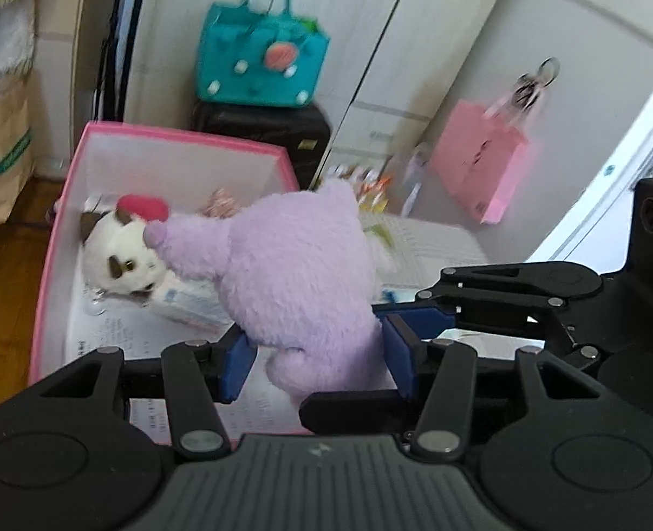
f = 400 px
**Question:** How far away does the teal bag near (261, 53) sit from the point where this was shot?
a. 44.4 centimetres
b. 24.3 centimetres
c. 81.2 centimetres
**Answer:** c

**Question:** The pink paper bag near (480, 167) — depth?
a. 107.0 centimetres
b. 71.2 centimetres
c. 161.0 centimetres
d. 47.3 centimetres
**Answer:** a

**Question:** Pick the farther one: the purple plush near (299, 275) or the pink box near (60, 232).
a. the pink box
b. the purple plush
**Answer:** a

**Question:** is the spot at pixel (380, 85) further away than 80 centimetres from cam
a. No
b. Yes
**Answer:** b

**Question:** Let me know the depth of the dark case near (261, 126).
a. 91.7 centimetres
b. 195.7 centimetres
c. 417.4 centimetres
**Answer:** a

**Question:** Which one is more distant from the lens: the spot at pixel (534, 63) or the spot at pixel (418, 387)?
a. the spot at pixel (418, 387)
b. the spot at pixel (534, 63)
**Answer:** b

